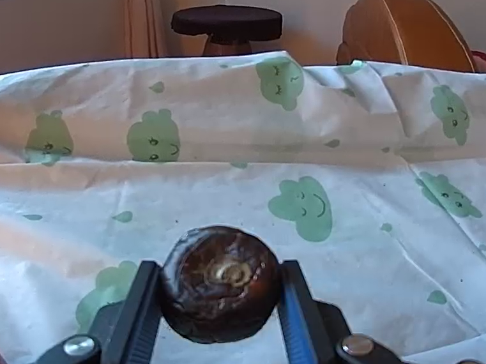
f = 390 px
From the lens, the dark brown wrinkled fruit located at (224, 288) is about four inches away.
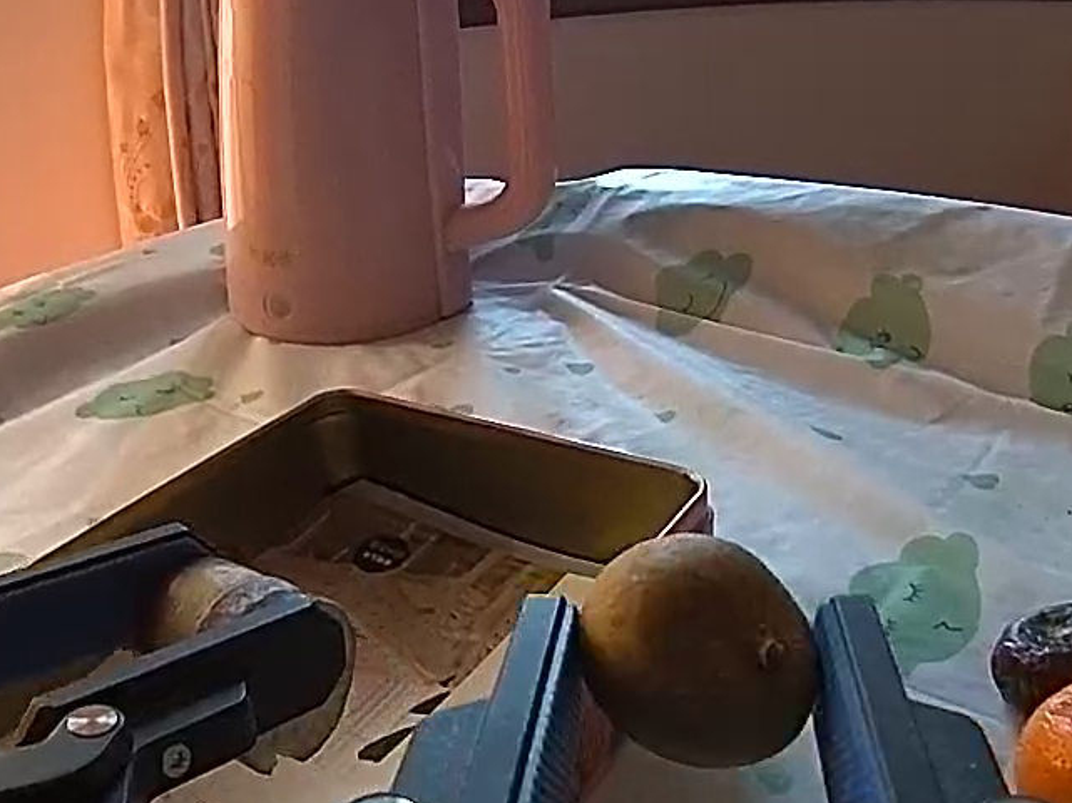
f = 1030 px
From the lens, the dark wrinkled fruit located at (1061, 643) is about ten inches away.
